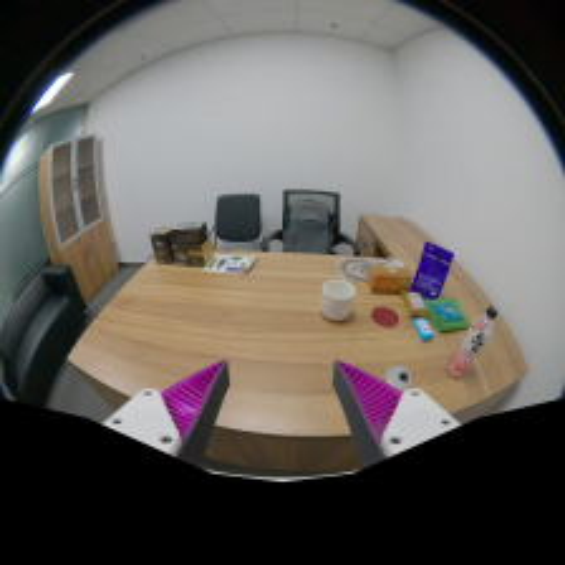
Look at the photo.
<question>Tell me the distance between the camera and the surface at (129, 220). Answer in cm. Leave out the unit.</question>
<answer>196.8</answer>
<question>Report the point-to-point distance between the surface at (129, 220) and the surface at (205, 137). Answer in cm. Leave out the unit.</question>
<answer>126.5</answer>
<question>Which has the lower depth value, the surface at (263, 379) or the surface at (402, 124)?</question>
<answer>surface at (263, 379)</answer>
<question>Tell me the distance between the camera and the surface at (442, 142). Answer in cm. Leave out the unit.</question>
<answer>90.2</answer>
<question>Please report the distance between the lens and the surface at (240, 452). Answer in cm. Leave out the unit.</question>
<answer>50.9</answer>
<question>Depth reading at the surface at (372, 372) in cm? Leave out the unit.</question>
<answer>45.6</answer>
